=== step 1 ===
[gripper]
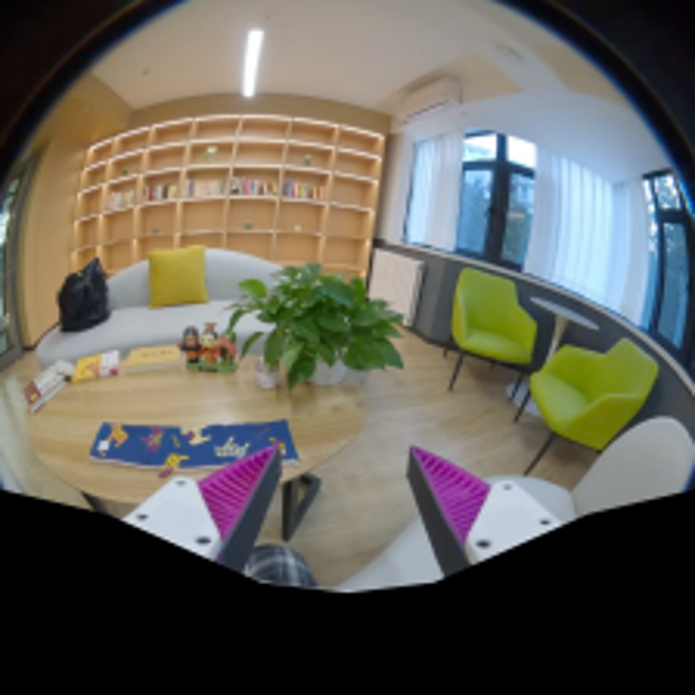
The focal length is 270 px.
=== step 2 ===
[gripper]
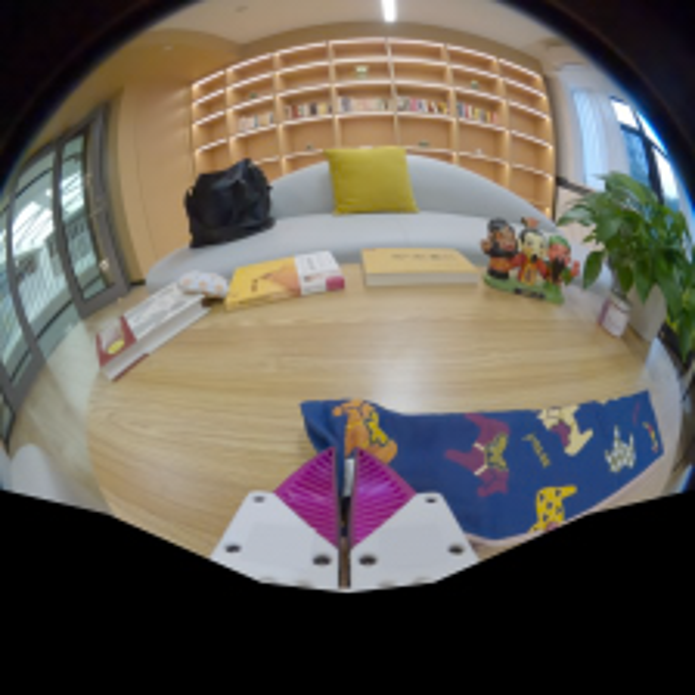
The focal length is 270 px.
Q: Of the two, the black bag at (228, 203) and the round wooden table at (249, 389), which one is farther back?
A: black bag
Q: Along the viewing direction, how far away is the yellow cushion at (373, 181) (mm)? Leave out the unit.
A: 1110
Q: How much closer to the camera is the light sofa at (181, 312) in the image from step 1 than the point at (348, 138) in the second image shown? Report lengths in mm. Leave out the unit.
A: 795
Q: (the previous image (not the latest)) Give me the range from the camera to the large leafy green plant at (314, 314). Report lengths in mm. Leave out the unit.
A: 620
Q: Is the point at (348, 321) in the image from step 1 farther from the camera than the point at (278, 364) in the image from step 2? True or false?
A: True
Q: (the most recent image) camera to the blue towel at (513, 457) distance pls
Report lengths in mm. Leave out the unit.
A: 183
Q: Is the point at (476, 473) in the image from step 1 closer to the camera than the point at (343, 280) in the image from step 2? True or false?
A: False
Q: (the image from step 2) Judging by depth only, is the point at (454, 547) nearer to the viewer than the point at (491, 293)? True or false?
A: True
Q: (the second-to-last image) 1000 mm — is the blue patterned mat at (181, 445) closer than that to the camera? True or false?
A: True
